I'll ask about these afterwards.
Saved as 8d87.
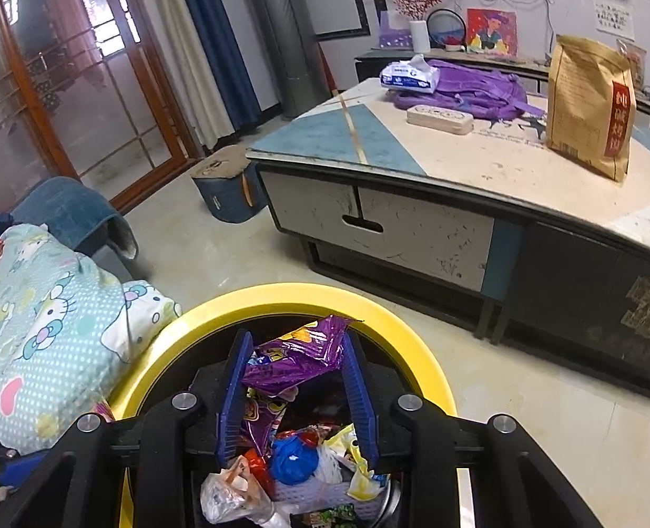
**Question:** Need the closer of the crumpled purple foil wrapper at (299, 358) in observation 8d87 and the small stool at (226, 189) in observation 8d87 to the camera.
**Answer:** crumpled purple foil wrapper

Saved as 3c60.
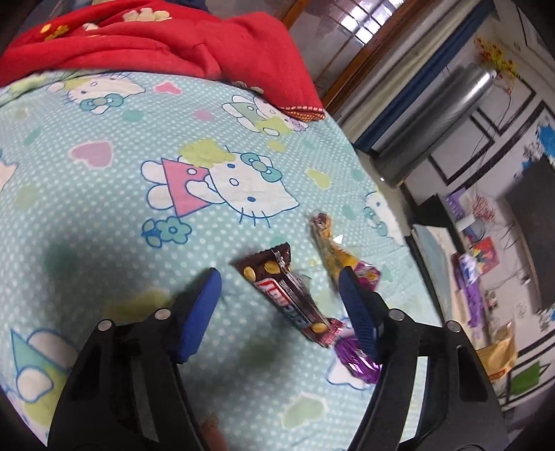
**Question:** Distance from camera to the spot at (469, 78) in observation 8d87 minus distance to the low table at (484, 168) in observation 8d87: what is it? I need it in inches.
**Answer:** 8.9

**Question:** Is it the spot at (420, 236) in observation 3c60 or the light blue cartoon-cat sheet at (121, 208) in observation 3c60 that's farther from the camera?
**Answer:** spot at (420, 236) in observation 3c60

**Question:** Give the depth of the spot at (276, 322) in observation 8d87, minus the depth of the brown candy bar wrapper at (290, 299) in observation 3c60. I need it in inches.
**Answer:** 6.4

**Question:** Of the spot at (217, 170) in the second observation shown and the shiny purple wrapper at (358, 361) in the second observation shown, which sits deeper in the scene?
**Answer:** spot at (217, 170) in the second observation shown

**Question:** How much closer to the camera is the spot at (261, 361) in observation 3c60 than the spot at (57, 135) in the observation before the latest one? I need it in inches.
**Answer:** 45.7

